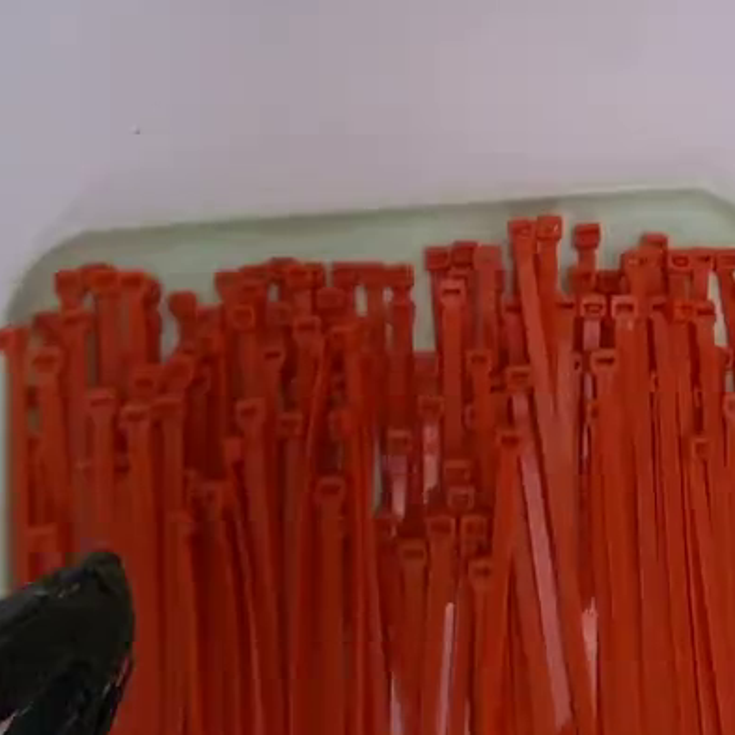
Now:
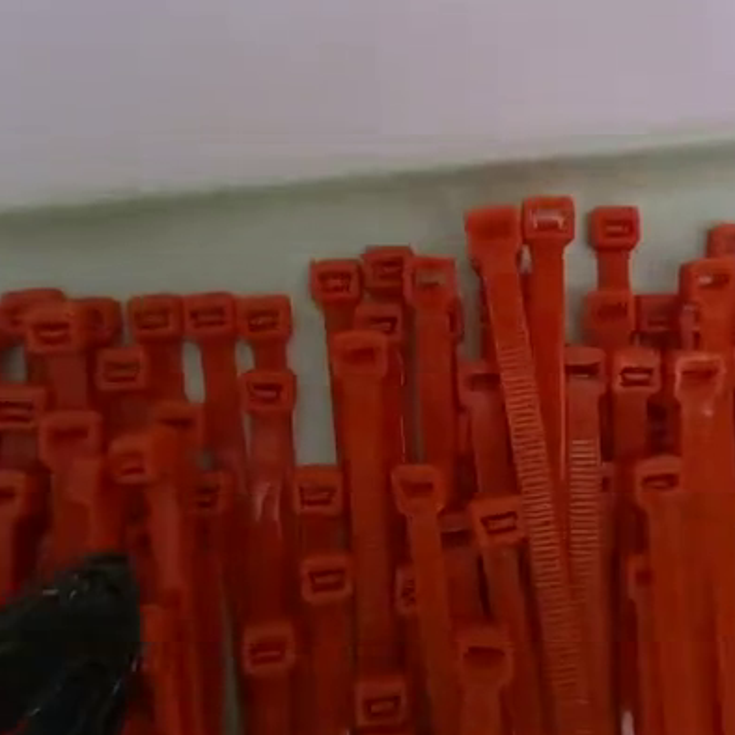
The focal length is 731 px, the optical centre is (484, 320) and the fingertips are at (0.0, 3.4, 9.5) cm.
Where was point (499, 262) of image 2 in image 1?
[523, 248]
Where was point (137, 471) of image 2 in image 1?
[342, 343]
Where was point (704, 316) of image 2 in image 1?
[631, 280]
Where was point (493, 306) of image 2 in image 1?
[520, 270]
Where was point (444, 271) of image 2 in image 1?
[495, 253]
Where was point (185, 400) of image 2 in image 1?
[358, 316]
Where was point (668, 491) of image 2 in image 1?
[609, 366]
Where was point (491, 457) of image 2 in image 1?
[516, 347]
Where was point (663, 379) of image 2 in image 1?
[607, 310]
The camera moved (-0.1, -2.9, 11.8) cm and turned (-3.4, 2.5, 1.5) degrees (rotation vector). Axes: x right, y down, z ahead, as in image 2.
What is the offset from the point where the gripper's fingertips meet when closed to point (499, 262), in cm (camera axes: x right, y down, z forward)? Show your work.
In image 1: (523, 248)
Lens distortion: small
Corrected for the turn = (523, 248) rotated by (3.4, -2.5, -1.5) degrees = (489, 203)
Disparity in y = 203 − 262 = -59 px
Pixels from centre = 203 − 320 = -117 px
Depth = (focal length × move down − pixels from centre × move ahead) / disparity = (731 × (-2.9) − (-117) × 11.8) / (-59) = (-2119.9 − (-1380.6)) / (-59) = -739.3 / (-59) = 12.5 cm
Right of the camera = (x − centre x) × depth / focal length = (499 − 484) × 12.5 / 731 = 0.3 cm
Down from the camera = (y − centre y) × depth / focal length = (262 − 320) × 12.5 / 731 = -1.0 cm
From the fingertips = (right, down, depth) − fingertips = (0.3, -1.0, 12.5) − (0.0, 3.4, 9.5) = (0.3, -4.4, 3.0) cm
Would the fingertips close on that exact spot? no
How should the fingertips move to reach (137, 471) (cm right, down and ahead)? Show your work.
In image 1: (342, 343)
Lens distortion: small
Corrected for the turn = (342, 343) rotated by (3.4, -2.5, -1.5) degrees = (309, 304)
Disparity in x = 309 − 137 = 172 px
Pixels from centre = 309 − 484 = -175 px
Depth = (focal length × move right − pixels from centre × move ahead) / disparity = (731 × (-0.1) − (-175) × 11.8) / 172 = (-73.1 − (-2065)) / 172 = 1991.9 / 172 = 11.6 cm
Right of the camera = (x − centre x) × depth / focal length = (137 − 484) × 11.6 / 731 = -5.5 cm
Down from the camera = (y − centre y) × depth / focal length = (471 − 320) × 11.6 / 731 = 2.4 cm
From the fingertips = (right, down, depth) − fingertips = (-5.5, 2.4, 11.6) − (0.0, 3.4, 9.5) = (-5.5, -1.0, 2.1) cm
Would the fingertips close on that exact spot? no
